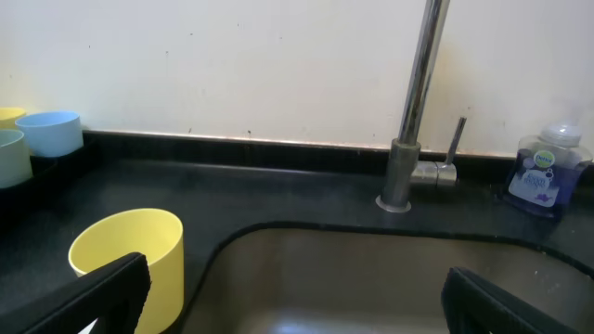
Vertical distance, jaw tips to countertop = 16.5 cm
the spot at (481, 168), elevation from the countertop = 2.5 cm
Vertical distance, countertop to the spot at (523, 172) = 5.2 cm
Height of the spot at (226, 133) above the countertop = 5.3 cm
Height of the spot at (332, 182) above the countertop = 0.0 cm
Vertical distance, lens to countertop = 24.2 cm
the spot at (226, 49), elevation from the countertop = 18.3 cm
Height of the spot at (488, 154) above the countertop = 4.5 cm
